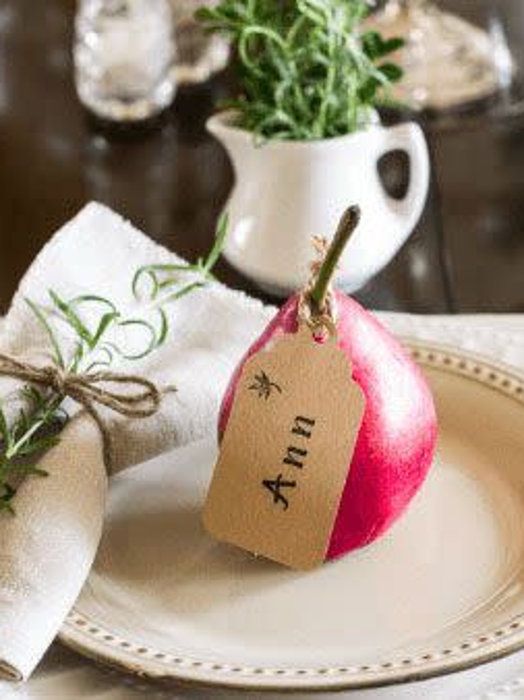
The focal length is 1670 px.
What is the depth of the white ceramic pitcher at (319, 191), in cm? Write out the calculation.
Opposite edges: (224, 204), (426, 204)
Actual size: about 12.8 cm
Size in the image = 426 - 224 = 202 px
Distance from the camera = focal length * actual size / size in the image = 1670 * 12.8 / 202 = 105.8 cm
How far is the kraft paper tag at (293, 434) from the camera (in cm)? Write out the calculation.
Opposite edges: (310, 332), (255, 555)
Actual size: about 10.2 cm
Size in the image = sqrt((310 - 255)^2 + (555 - 332)^2) = 230 px
Distance from the camera = focal length * actual size / size in the image = 1670 * 10.2 / 230 = 74.1 cm
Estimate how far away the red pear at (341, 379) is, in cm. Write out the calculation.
Opposite edges: (356, 207), (294, 568)
Actual size: about 16.4 cm
Size in the image = sqrt((356 - 294)^2 + (568 - 207)^2) = 366 px
Distance from the camera = focal length * actual size / size in the image = 1670 * 16.4 / 366 = 74.8 cm
